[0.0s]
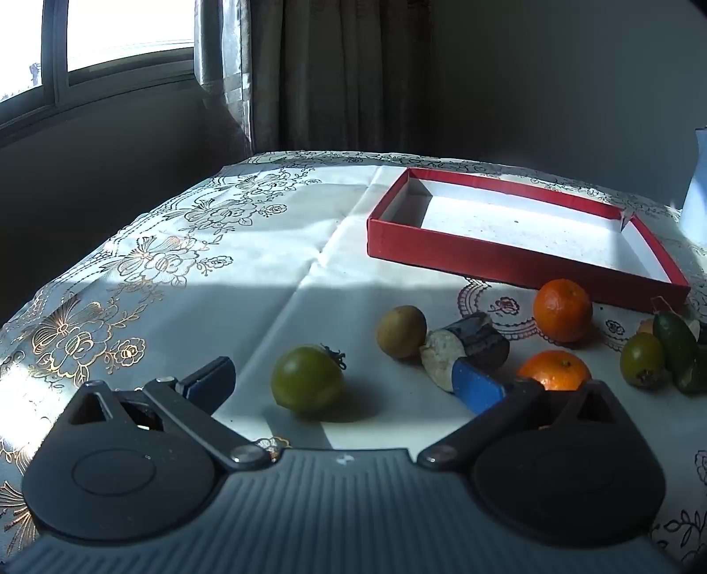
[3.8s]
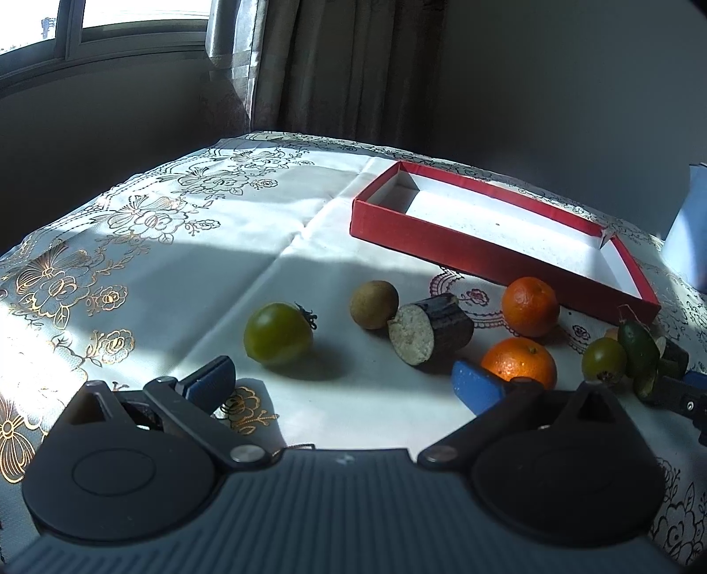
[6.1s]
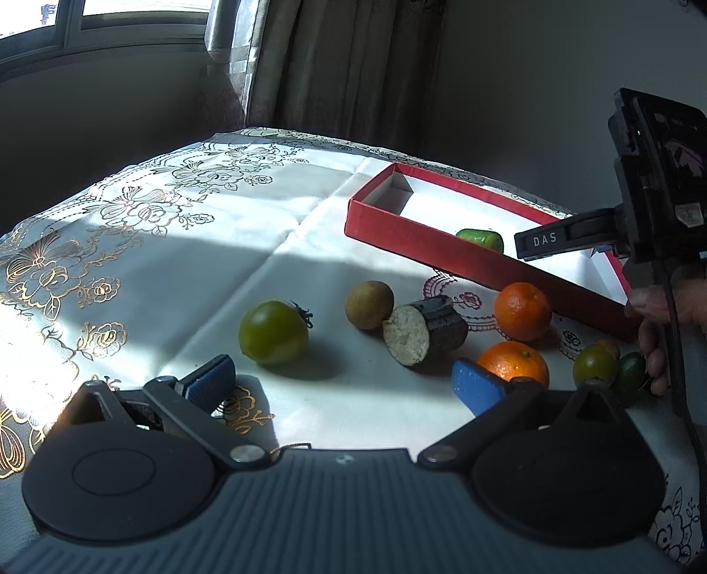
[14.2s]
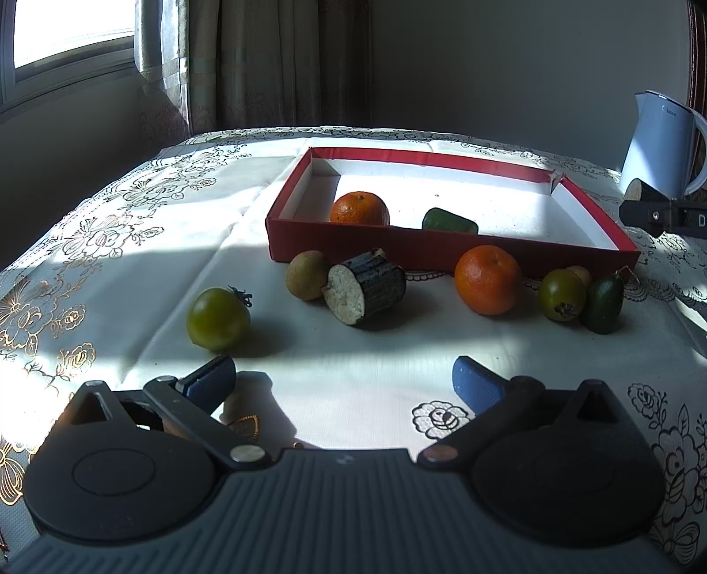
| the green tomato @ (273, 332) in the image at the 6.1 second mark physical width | 3.6 cm |
